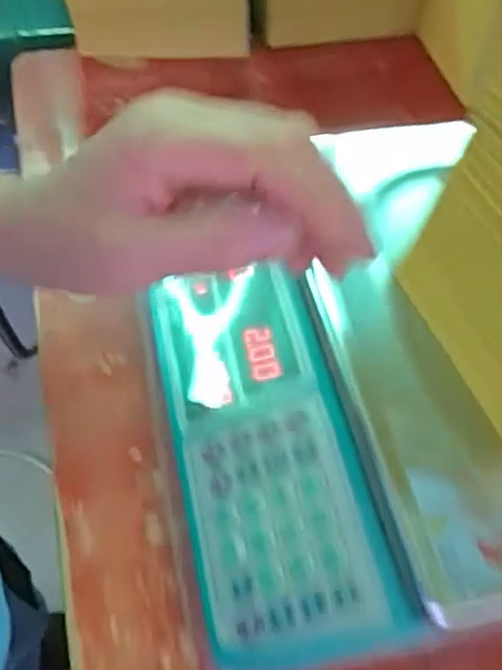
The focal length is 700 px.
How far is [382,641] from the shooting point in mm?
342

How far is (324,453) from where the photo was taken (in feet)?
1.219

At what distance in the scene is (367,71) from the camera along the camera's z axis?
2.236ft

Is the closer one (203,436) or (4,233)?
(4,233)

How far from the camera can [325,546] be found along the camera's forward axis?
14.06 inches

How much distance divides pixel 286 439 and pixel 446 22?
1.837ft

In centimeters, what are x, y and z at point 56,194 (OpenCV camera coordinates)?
(-7.1, -5.1, 25.0)

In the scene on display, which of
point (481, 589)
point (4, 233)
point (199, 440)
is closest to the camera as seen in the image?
point (4, 233)

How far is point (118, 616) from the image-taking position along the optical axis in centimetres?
39.9

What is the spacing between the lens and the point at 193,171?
9.17 inches

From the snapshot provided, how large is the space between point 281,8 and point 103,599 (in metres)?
0.571

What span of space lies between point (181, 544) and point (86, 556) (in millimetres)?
55

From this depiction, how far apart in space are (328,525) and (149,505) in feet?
0.393

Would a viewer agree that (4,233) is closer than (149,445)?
Yes

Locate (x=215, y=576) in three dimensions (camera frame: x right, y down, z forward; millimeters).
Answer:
(-19, 124, 377)

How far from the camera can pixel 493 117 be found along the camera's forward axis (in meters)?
0.316

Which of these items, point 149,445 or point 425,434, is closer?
point 425,434

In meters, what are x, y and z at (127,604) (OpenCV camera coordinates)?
(-0.069, 0.148, 0.402)

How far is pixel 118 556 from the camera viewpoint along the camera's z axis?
1.368 feet

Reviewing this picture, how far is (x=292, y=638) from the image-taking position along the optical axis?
0.348 metres

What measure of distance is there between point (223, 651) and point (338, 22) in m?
0.618

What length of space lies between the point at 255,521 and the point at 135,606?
0.088 m

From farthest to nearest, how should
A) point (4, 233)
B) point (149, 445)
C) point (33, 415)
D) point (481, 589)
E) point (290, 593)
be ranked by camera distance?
point (33, 415) → point (149, 445) → point (290, 593) → point (481, 589) → point (4, 233)
